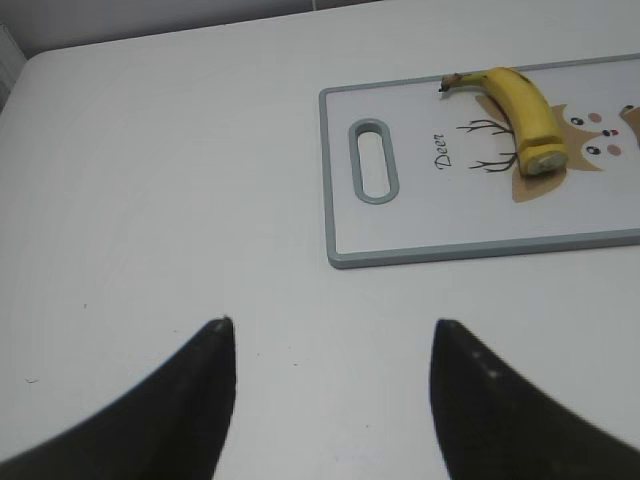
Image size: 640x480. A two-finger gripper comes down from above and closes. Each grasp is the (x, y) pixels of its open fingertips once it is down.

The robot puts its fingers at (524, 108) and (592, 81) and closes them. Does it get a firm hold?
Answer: No

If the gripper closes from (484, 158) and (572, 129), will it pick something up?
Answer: Yes

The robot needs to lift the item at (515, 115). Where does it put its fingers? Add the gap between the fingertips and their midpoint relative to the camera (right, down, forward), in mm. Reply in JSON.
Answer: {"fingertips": [[484, 135], [556, 106]], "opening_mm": 79, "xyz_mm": [188, -98, 468]}

